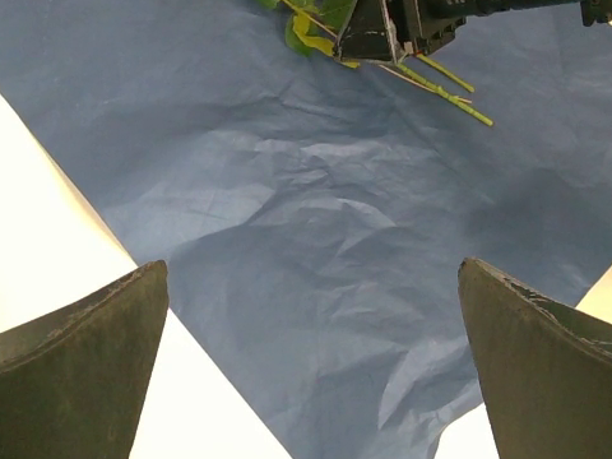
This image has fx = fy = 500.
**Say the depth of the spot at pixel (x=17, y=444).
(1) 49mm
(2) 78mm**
2

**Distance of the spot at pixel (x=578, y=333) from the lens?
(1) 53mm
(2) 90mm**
2

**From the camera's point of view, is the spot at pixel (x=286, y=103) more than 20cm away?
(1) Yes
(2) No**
1

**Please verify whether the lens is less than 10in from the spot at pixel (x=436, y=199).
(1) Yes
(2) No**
2

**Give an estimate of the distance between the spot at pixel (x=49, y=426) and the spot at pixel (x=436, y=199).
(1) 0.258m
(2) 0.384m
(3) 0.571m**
2

